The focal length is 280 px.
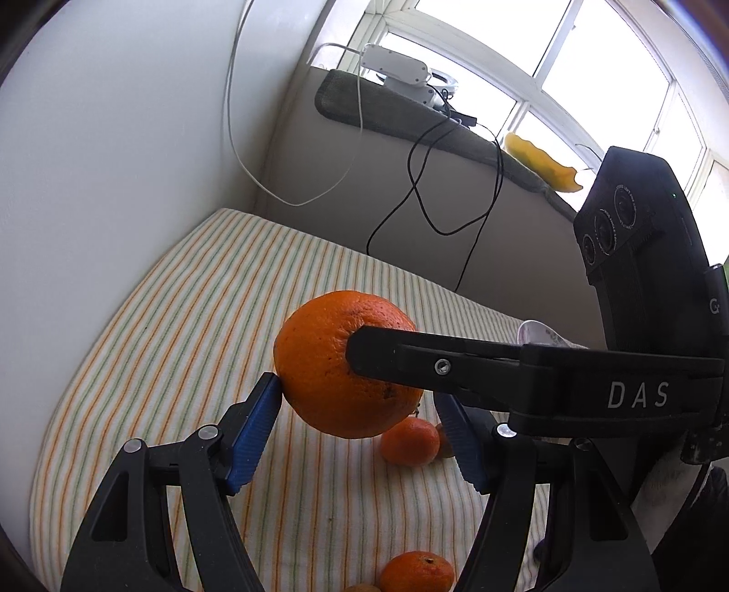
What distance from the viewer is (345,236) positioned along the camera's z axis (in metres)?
0.50

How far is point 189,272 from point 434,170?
38.8 cm

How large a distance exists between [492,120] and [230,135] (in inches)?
47.47

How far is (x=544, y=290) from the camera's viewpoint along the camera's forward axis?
1.846ft

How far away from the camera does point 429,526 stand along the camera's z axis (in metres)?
0.13

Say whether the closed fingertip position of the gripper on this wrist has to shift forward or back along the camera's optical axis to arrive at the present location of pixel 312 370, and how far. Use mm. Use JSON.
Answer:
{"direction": "back", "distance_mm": 21}

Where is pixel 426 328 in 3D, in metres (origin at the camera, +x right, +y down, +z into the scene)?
(0.066, 0.024, 0.270)

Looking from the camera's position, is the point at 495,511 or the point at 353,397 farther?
the point at 353,397

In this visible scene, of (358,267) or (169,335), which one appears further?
(358,267)

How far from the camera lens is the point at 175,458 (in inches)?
2.41

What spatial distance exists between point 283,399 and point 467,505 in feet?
0.49

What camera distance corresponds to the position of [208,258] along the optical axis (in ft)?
0.73

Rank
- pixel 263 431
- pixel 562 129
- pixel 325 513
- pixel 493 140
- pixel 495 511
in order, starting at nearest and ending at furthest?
pixel 495 511
pixel 263 431
pixel 325 513
pixel 493 140
pixel 562 129

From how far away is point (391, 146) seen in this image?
389 mm

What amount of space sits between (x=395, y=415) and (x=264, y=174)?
1.483ft

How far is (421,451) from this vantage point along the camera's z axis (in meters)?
0.15

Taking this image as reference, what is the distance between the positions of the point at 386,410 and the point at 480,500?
0.13 m

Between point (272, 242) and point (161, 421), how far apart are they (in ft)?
0.66

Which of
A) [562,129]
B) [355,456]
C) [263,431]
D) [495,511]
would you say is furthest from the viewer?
[562,129]

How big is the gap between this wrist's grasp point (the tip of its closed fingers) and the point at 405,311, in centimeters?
15.8

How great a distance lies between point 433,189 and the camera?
1.418 ft

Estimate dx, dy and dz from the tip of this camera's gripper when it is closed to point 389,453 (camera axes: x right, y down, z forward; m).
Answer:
(0.019, 0.057, 0.023)

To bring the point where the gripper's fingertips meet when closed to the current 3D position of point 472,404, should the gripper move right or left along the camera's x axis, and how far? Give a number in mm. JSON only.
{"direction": "right", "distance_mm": 36}

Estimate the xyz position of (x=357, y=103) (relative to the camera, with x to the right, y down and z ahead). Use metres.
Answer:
(-0.002, -0.303, 0.346)

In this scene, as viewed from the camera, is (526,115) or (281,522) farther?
(526,115)

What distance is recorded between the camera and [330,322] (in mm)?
117

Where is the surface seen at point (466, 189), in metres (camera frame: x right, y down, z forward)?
(0.185, -0.196, 0.428)
